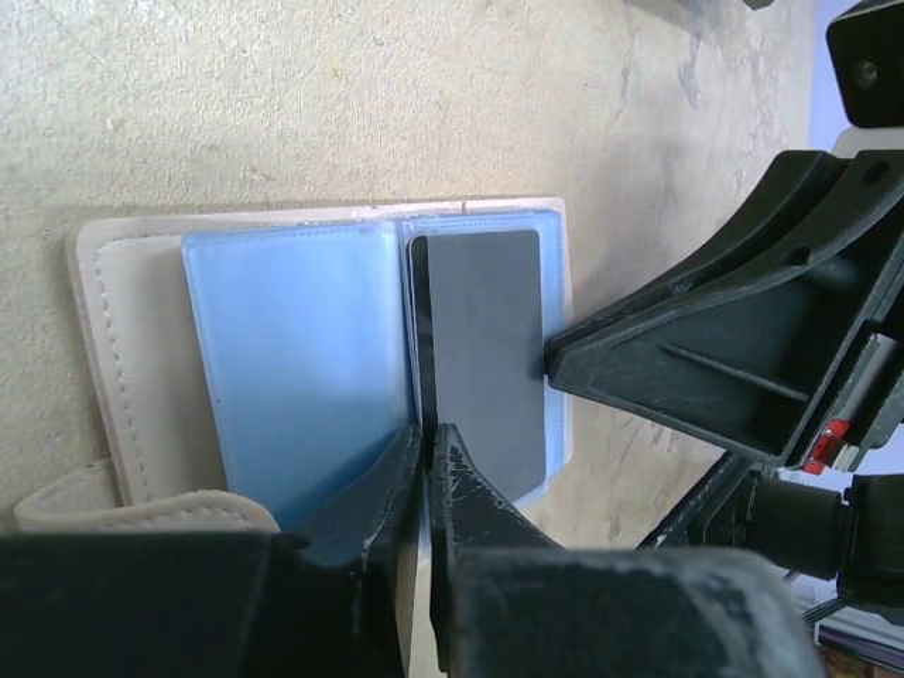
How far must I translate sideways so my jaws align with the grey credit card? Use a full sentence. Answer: The left/right displacement of the grey credit card relative to the tool tip is 1.3cm to the right.
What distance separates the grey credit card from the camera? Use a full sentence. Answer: The z-distance from the camera to the grey credit card is 16.2cm.
